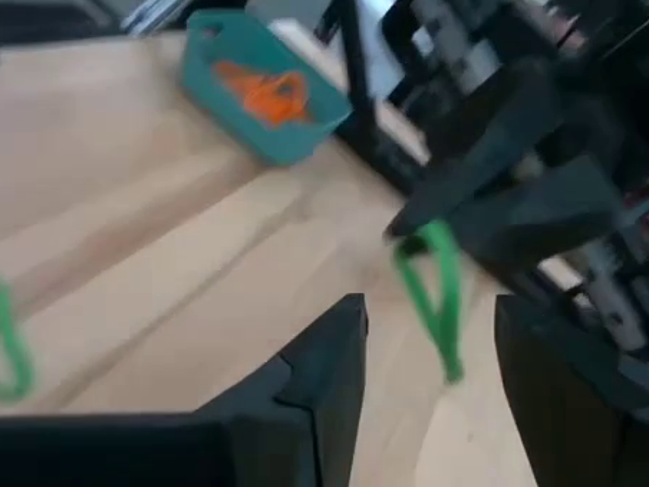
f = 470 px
**Question:** How much up or down, in tool terms, separates the jaws' aim from the teal basket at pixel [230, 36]?
**Answer:** Up: 0.076 meters.

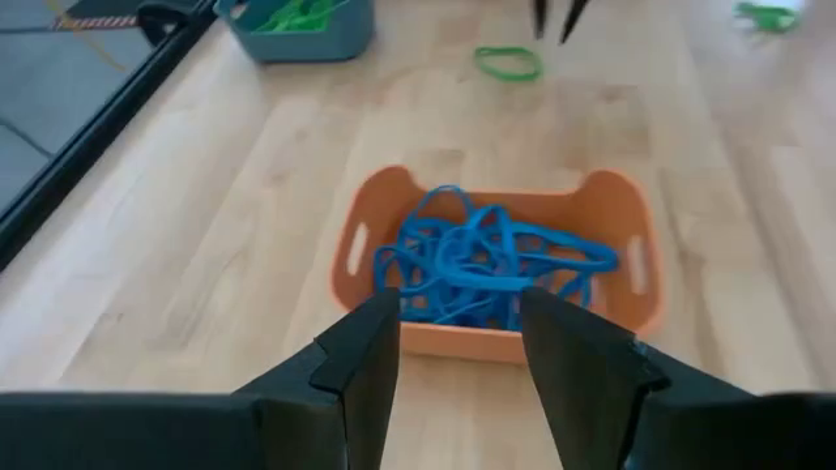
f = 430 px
**Question:** How much up or down, in tool terms, separates the jaws' aim from the teal basket at pixel [335, 38]?
**Answer:** Up: 0.100 meters.

